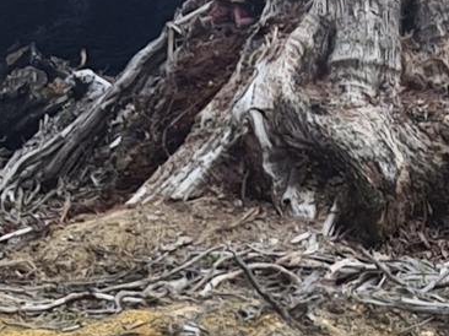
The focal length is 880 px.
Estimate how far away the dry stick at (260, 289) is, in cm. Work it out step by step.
Edge pixels: (230, 252), (292, 322)
Actual size ≈ 30.7 cm
Apparent size = √((292 - 230)² + (322 - 252)²) = 94 px
Depth = focal length × actual size / apparent size = 880 × 30.7 / 94 = 287.4 cm
